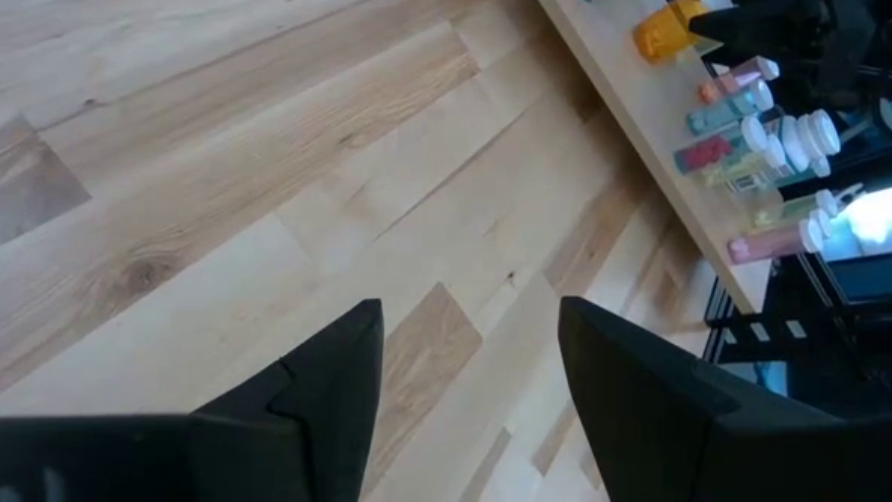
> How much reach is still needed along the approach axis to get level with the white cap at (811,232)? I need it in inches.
10.3 inches.
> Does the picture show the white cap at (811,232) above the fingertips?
Yes.
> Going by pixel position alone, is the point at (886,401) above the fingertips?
No.
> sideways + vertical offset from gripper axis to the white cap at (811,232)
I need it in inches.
11.4 inches right, 2.8 inches down.
